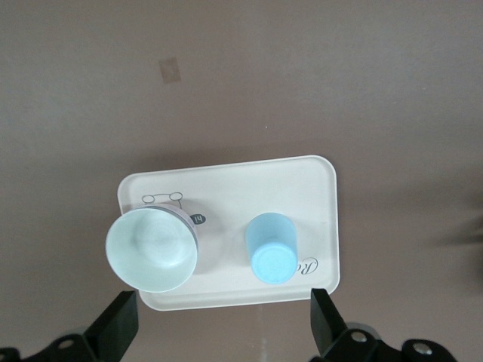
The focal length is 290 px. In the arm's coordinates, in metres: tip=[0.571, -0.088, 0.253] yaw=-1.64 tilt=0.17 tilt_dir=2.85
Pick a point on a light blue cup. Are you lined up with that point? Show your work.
Light blue cup: at (272, 247)
Where the gripper would land: (243, 182)
Error right in the picture ≈ 0.037 m
Error up in the picture ≈ -0.059 m
Picture right, in the arm's axes = (cos(yaw), sin(yaw)) = (cos(-1.64), sin(-1.64)) = (-0.069, -0.998)
Picture up, in the arm's axes = (-sin(yaw), cos(yaw)) = (0.998, -0.069)
Move = error right × picture right + error up × picture up = 0.037 × (-0.069, -0.998) + (-0.059) × (0.998, -0.069) = (-0.061, -0.033) m
Target = tip + move = (0.571, -0.088) + (-0.061, -0.033) = (0.510, -0.121) m
Length of the move = √((-0.061)² + (-0.033)²) = 0.069 m
Lined up (within 0.02 m)? 0.069 ≥ 0.02, so no
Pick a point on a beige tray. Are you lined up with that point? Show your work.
Beige tray: at (249, 180)
Where the gripper would land: (243, 182)
Error right in the picture ≈ 0.009 m
Error up in the picture ≈ 0.003 m
Picture right, in the arm's axes = (cos(yaw), sin(yaw)) = (cos(-1.64), sin(-1.64)) = (-0.069, -0.998)
Picture up, in the arm's axes = (-sin(yaw), cos(yaw)) = (0.998, -0.069)
Move = error right × picture right + error up × picture up = 0.009 × (-0.069, -0.998) + 0.003 × (0.998, -0.069) = (0.002, -0.009) m
Target = tip + move = (0.571, -0.088) + (0.002, -0.009) = (0.573, -0.097) m
Length of the move = √(0.002² + (-0.009)²) = 0.009 m
Lined up (within 0.02 m)? 0.009 < 0.02, so yes
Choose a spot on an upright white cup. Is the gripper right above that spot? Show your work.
Upright white cup: at (152, 249)
Where the gripper would land: (243, 182)
Error right in the picture ≈ -0.133 m
Error up in the picture ≈ -0.093 m
Picture right, in the arm's axes = (cos(yaw), sin(yaw)) = (cos(-1.64), sin(-1.64)) = (-0.069, -0.998)
Picture up, in the arm's axes = (-sin(yaw), cos(yaw)) = (0.998, -0.069)
Move = error right × picture right + error up × picture up = -0.133 × (-0.069, -0.998) + (-0.093) × (0.998, -0.069) = (-0.084, 0.139) m
Target = tip + move = (0.571, -0.088) + (-0.084, 0.139) = (0.487, 0.051) m
Length of the move = √((-0.084)² + 0.139²) = 0.162 m
Lined up (within 0.02 m)? 0.162 ≥ 0.02, so no
